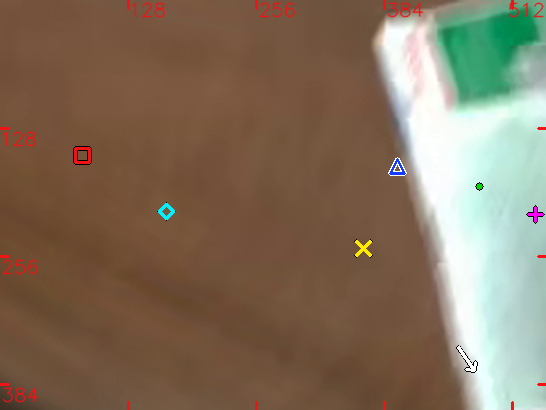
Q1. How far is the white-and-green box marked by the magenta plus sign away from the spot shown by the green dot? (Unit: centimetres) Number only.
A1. 1.7

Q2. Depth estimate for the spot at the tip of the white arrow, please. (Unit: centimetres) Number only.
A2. 17.8

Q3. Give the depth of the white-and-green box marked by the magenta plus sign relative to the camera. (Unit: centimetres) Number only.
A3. 18.7

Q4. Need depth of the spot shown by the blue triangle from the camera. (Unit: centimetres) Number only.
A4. 23.1

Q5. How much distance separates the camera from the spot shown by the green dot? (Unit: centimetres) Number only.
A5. 19.3

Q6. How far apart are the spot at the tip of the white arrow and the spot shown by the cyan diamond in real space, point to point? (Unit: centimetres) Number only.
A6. 11.5

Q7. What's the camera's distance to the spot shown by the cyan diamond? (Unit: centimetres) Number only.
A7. 24.6

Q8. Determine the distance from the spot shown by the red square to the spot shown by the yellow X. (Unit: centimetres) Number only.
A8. 10.4

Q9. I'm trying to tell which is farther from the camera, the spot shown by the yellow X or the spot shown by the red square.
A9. spot shown by the red square

